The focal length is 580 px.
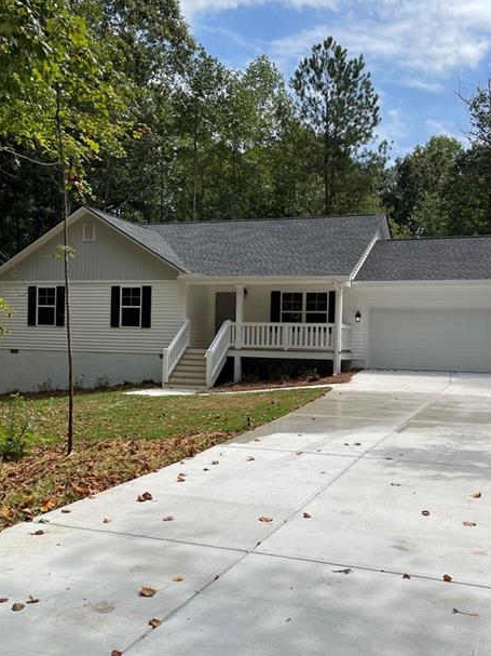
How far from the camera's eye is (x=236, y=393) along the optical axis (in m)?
14.0

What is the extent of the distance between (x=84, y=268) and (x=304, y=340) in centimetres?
759

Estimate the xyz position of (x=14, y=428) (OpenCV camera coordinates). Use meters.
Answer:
(-2.77, 1.21, 7.04)

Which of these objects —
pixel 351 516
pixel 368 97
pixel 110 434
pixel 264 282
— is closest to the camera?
pixel 351 516

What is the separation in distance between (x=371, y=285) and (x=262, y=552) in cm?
1493

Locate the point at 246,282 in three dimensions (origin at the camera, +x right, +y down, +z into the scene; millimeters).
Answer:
(39, -1339, 17230)

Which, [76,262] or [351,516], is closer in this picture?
[351,516]

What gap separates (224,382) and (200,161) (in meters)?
21.3

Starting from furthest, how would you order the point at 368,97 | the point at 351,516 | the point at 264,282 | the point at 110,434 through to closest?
the point at 368,97
the point at 264,282
the point at 110,434
the point at 351,516

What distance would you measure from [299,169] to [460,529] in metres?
30.8

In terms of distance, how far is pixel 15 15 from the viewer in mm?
6086

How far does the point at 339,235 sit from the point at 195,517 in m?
16.2

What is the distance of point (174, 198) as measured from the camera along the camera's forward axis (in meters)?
34.8

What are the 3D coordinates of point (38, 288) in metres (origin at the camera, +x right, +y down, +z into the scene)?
(-6.86, -1.31, 19.58)

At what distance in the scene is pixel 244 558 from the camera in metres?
3.75

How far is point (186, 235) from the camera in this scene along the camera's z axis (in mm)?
21409

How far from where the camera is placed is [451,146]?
45.9 m

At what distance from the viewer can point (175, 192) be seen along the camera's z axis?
34.5m

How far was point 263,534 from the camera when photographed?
4.20 meters

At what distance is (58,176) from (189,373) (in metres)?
13.4

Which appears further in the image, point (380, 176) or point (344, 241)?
point (380, 176)

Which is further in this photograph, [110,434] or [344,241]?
[344,241]

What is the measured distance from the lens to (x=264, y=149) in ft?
115
